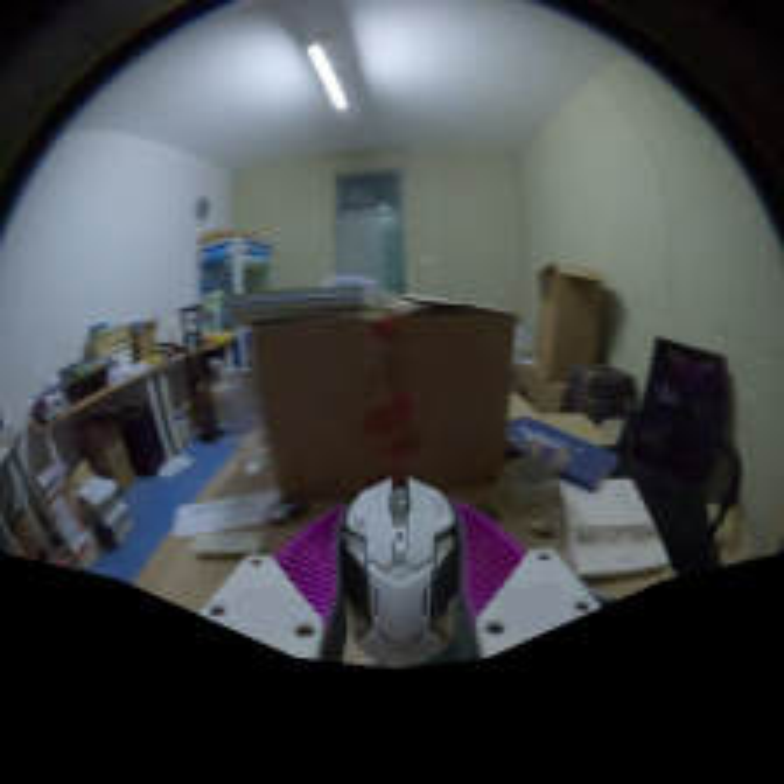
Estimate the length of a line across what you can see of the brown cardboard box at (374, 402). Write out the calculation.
True size ≈ 38.9 cm
Edge pixels: (265, 415), (505, 388)
Size in the image = √((505 − 265)² + (415 − 388)²) = 242 px
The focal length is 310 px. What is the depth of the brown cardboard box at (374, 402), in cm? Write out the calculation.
Depth = focal length × true size / size in the image = 310 × 38.9 / 242 = 49.8 cm
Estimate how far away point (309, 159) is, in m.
3.085
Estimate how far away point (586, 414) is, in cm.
152.6
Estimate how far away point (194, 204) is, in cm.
250.1
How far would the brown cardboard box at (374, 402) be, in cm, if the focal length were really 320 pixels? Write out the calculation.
Depth = focal length × true size / size in the image = 320 × 38.9 / 242 = 51.4 cm
